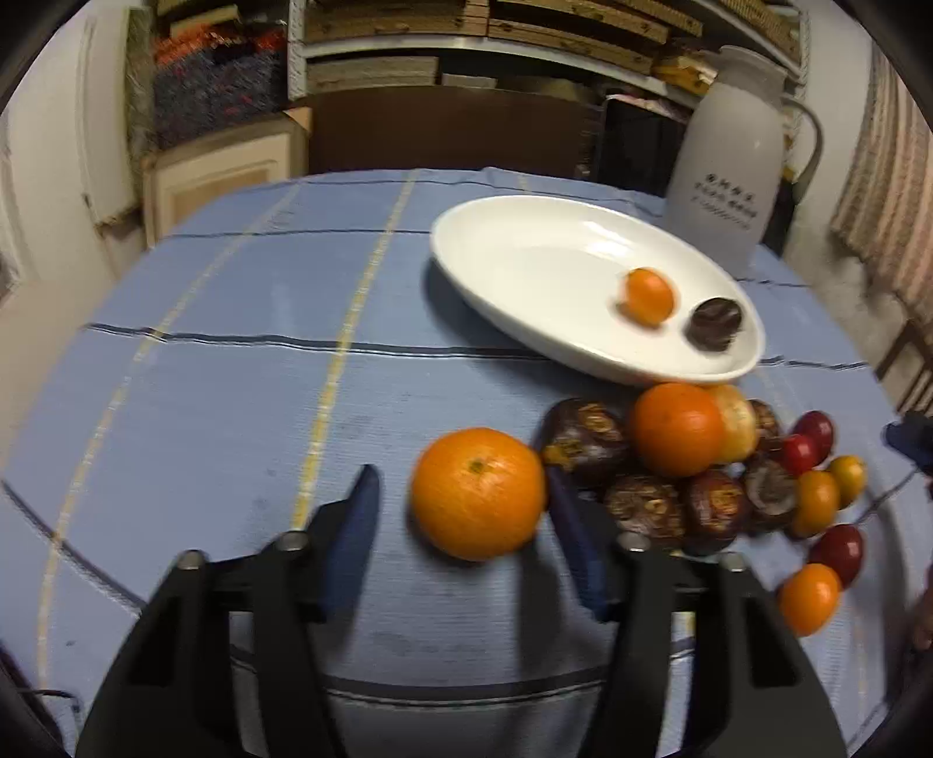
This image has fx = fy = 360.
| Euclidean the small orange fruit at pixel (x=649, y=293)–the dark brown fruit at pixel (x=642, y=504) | 14.9 cm |
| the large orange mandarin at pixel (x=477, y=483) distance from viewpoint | 10.4 cm |
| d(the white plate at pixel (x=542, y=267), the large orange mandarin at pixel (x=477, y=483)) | 21.3 cm |
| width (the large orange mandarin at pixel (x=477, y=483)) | 4.3 cm |
